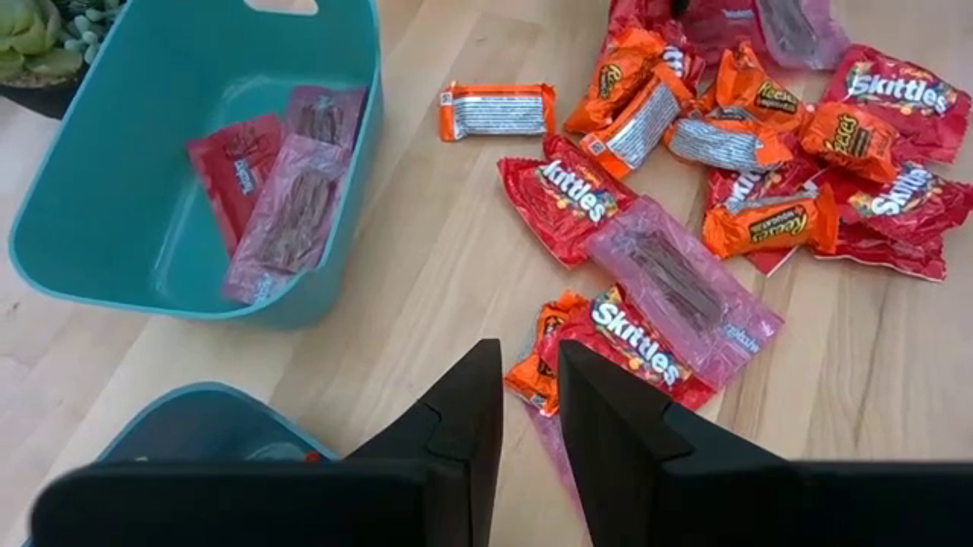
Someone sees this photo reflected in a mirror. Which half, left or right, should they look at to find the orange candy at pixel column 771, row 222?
Left

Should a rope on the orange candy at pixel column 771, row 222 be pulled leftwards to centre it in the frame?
Yes

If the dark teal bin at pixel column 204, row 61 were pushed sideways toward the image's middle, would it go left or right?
Right

